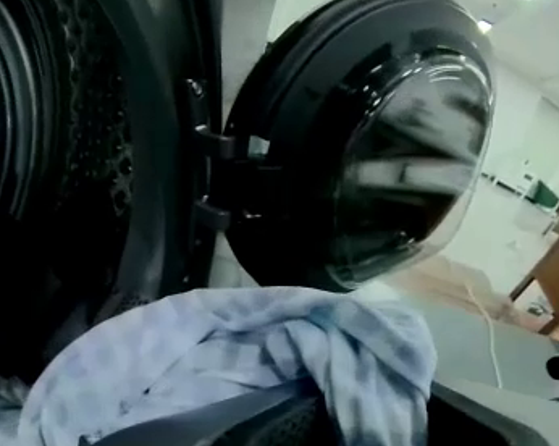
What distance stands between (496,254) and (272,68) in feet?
7.627

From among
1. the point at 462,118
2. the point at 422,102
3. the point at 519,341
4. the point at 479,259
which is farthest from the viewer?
the point at 479,259

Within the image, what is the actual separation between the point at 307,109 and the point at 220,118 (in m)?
0.072

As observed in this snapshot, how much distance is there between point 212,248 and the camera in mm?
277

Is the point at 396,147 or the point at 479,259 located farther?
the point at 479,259

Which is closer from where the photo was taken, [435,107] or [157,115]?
[157,115]

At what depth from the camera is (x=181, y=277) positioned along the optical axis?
0.260 metres

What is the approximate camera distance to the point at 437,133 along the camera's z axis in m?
0.239

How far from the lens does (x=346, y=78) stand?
177 millimetres

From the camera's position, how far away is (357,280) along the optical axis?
0.293m

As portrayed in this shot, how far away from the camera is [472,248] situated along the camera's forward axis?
155.8cm

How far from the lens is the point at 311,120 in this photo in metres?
0.189

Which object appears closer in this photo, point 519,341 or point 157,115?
point 157,115

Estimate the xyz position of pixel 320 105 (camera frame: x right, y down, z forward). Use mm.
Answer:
(27, -92, 184)

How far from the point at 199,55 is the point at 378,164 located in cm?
17.2

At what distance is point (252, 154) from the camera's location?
213 mm

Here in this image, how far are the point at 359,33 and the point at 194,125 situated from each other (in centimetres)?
14.2

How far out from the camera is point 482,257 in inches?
56.76

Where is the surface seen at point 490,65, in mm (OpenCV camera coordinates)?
(264, -237, 230)

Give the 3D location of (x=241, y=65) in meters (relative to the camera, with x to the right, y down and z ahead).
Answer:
(-0.038, -0.131, 0.202)

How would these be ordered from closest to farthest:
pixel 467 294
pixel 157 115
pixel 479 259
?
pixel 157 115 < pixel 467 294 < pixel 479 259

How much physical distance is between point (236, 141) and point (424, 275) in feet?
3.656

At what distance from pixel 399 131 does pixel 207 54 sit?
0.174m
